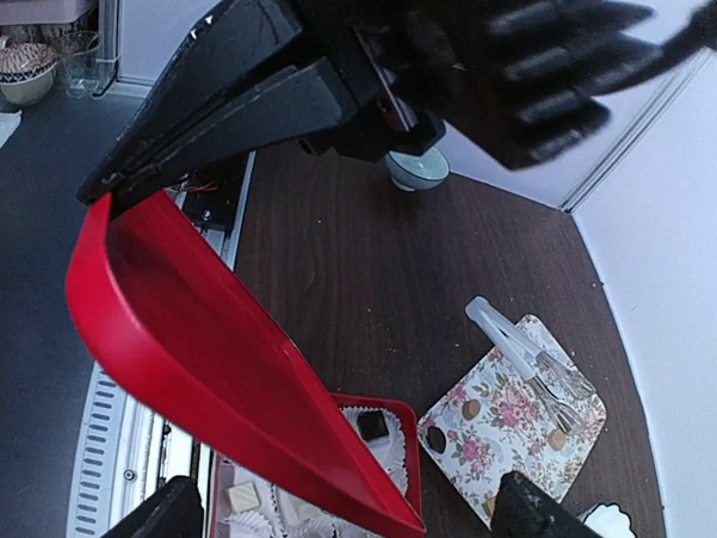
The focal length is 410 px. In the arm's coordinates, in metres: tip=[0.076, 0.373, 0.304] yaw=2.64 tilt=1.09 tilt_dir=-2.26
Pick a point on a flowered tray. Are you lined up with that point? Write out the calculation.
Flowered tray: pixel (493, 420)
Where the gripper would land if lowered vertically: (242, 527)
Gap right in the picture ≈ 0.291 m
Gap up in the picture ≈ 0.126 m
Picture right, in the arm's axes = (cos(yaw), sin(yaw)) = (cos(2.64), sin(2.64)) = (-0.877, 0.481)
Picture up, in the arm's axes = (-sin(yaw), cos(yaw)) = (-0.481, -0.877)
Move = gap right * picture right + gap up * picture up = 0.291 * (-0.877, 0.481) + 0.126 * (-0.481, -0.877) = (-0.316, 0.029) m
Goal = tip + move = (0.076, 0.373) + (-0.316, 0.029) = (-0.240, 0.402) m
Distance to move = sqrt((-0.316)^2 + 0.029^2) = 0.317 m
Lined up (within 0.02 m)? 0.317 >= 0.02, so no
